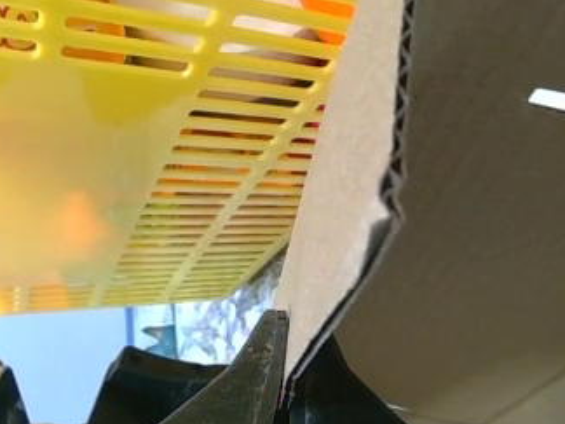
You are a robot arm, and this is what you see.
does the point at (25, 46) sit further than 40 cm away from the lens
(yes/no)
Answer:
no
does the camera sit more than 30 cm from the point at (126, 2)
(yes/no)
Answer:
no
What's the z-distance of the point at (215, 370) from the camera in centimeters?
Answer:
35.3
How far does the point at (245, 11) sit from the point at (178, 168) in centimeters?
Answer:
11.6
Quick one: depth of the point at (475, 175) in centimeters?
Answer:
15.1
Is the separation between the point at (178, 168) and the camera under 74 cm? (yes/no)
Answer:
yes
Which of these is closer to the viewer: the point at (447, 395) or the point at (245, 11)?
Answer:
point at (245, 11)
